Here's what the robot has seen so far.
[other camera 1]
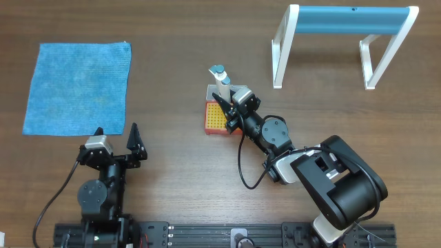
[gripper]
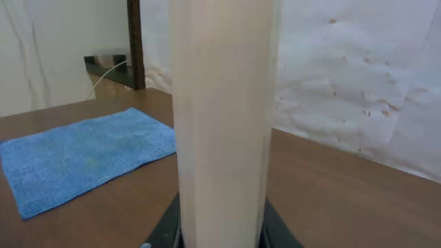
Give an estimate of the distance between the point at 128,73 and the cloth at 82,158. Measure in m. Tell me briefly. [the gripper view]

~0.855 meters

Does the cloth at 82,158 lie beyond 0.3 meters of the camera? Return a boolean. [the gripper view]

True

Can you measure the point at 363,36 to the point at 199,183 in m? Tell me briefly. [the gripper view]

0.465 meters or so.

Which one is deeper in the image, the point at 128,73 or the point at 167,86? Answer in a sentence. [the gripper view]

The point at 128,73 is farther.

